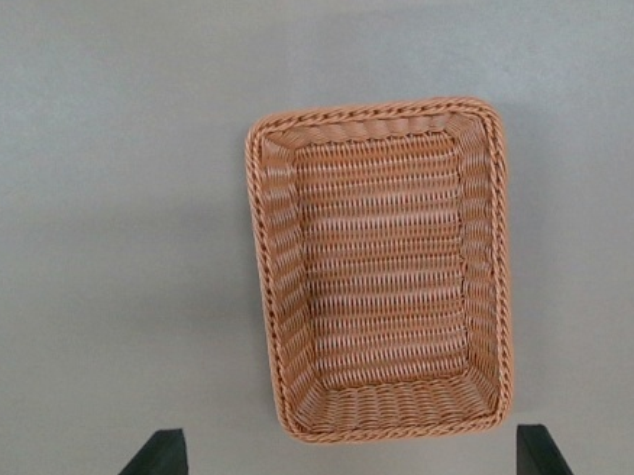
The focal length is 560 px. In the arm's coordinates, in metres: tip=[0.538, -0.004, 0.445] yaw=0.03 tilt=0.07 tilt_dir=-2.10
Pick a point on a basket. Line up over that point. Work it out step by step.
Basket: pixel (378, 200)
Where the gripper would land: (391, 215)
Error right in the image ≈ -0.014 m
Error up in the image ≈ 0.016 m
Image right, in the arm's axes = (cos(yaw), sin(yaw)) = (cos(0.03), sin(0.03)) = (1.000, 0.030)
Image up, in the arm's axes = (-sin(yaw), cos(yaw)) = (-0.030, 1.000)
Move = error right × image right + error up × image up = -0.014 × (1.000, 0.030) + 0.016 × (-0.030, 1.000) = (-0.014, 0.016) m
Goal = tip + move = (0.538, -0.004) + (-0.014, 0.016) = (0.524, 0.012) m
Length of the move = √((-0.014)² + 0.016²) = 0.021 m
Lined up already (within 0.02 m)? 0.021 ≥ 0.02, so no
